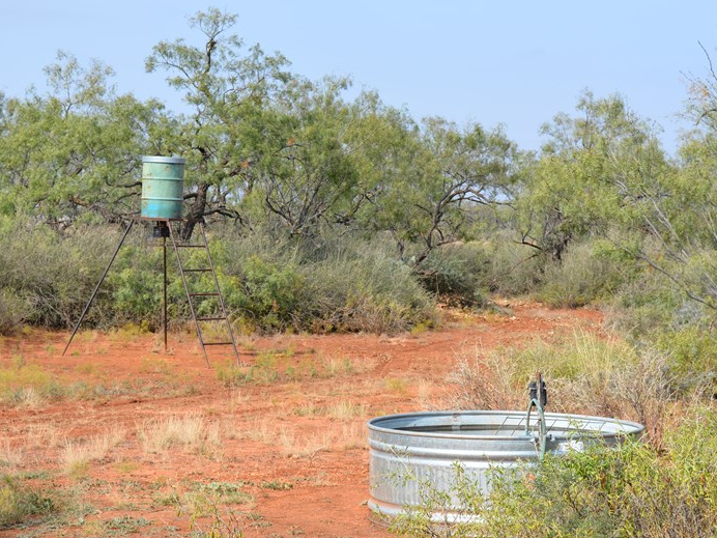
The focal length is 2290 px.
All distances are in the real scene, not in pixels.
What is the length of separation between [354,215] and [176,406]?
84.3 feet

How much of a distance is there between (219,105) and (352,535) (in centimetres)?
2791

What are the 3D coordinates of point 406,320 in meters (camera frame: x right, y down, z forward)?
(0.84, 0.91, 40.11)

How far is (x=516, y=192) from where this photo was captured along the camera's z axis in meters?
57.7

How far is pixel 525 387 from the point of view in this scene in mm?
18844

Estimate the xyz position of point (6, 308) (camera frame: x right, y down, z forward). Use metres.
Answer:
(-5.17, 0.58, 33.74)

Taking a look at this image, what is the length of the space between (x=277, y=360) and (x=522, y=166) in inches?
1079

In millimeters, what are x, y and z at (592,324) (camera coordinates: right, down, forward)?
(4216, 1010, 41432)

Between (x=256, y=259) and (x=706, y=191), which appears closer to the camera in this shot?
(x=706, y=191)

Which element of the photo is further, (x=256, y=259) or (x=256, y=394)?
(x=256, y=259)

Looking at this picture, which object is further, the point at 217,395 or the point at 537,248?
the point at 537,248

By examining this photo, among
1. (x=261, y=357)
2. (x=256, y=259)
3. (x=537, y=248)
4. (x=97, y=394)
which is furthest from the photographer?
(x=537, y=248)

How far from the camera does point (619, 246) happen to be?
91.5ft

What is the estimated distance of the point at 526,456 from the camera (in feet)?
40.2

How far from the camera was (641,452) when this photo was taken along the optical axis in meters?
9.20

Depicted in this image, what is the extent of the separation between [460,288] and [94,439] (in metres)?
30.1

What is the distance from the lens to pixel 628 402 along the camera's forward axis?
15821 mm

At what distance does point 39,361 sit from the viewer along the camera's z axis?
29707 mm

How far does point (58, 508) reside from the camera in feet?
47.5

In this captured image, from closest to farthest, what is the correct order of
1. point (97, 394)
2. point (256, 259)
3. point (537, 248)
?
1. point (97, 394)
2. point (256, 259)
3. point (537, 248)

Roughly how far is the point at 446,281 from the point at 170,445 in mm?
30042

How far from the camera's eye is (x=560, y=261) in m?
58.2

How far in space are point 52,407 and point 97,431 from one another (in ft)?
9.11
